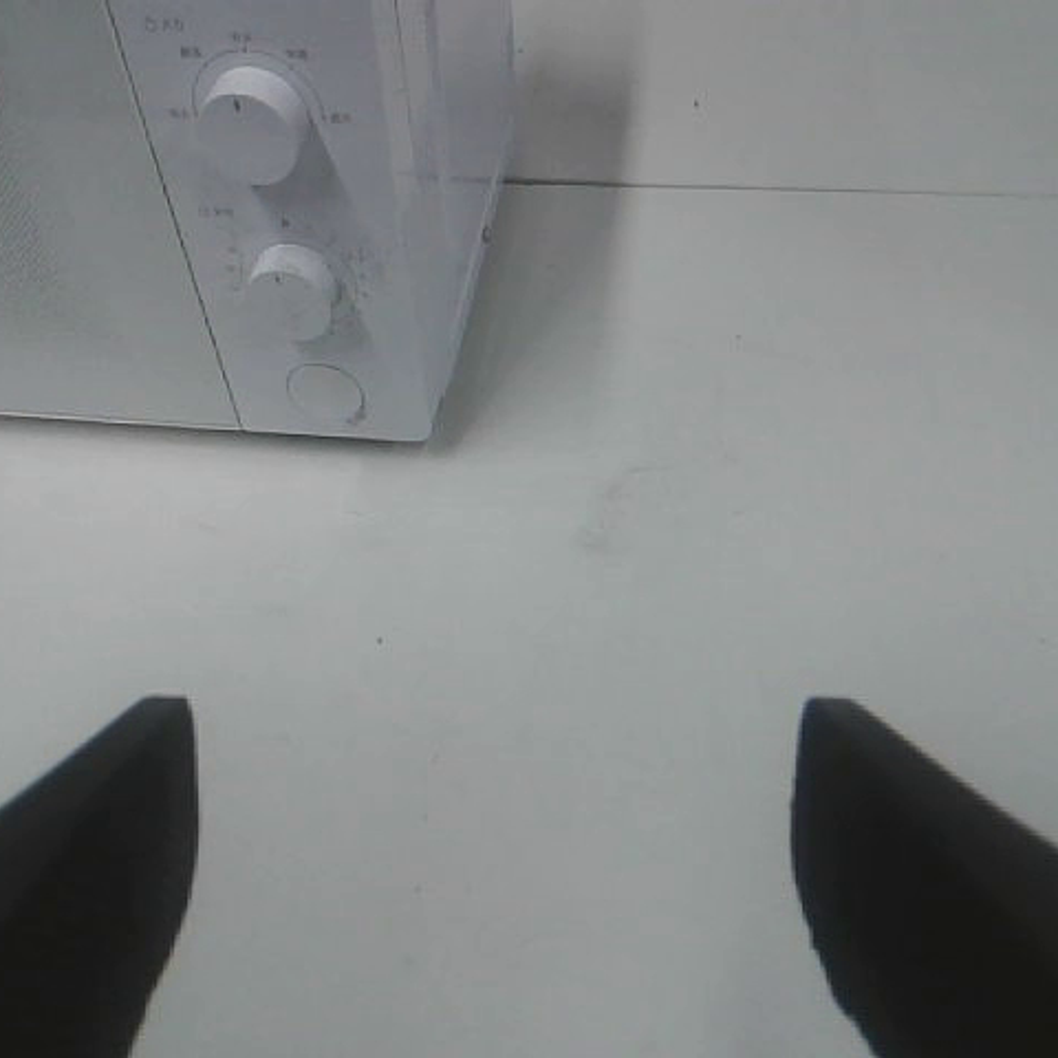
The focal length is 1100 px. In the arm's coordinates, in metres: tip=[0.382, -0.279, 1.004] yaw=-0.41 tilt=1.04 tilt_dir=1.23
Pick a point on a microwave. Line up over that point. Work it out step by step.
Microwave: at (206, 214)
Going straight down, the gripper lands: below the picture
Offset right in the picture: about -0.129 m
Offset up in the picture: about 0.306 m
Picture right, in the arm's axes = (cos(yaw), sin(yaw)) = (cos(-0.41), sin(-0.41)) = (0.917, -0.399)
Picture up, in the arm's axes = (-sin(yaw), cos(yaw)) = (0.399, 0.917)
Move = offset right * picture right + offset up * picture up = -0.129 * (0.917, -0.399) + 0.306 * (0.399, 0.917) = (0.004, 0.332) m
Goal = tip + move = (0.382, -0.279) + (0.004, 0.332) = (0.386, 0.053) m
Length of the move = sqrt(0.004^2 + 0.332^2) = 0.332 m
Lined up before the move (within 0.02 m)? 0.332 >= 0.02, so no
